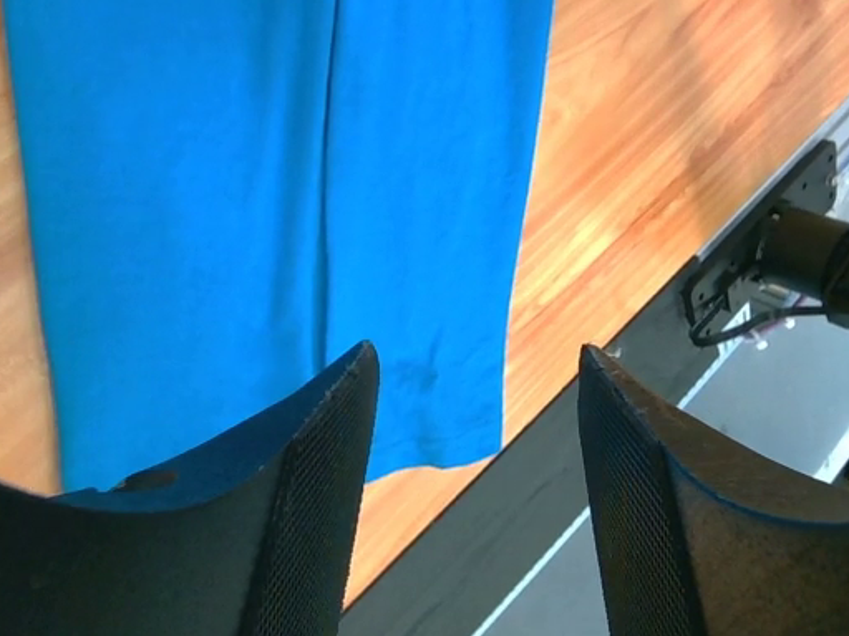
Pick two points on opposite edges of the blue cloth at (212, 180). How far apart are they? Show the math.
Real size ~ 21.1 cm
Edge pixels: (27, 180), (528, 180)
Apparent size = 528 - 27 = 501 px
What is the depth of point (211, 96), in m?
0.231
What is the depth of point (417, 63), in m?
0.276
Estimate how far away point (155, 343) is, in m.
0.249
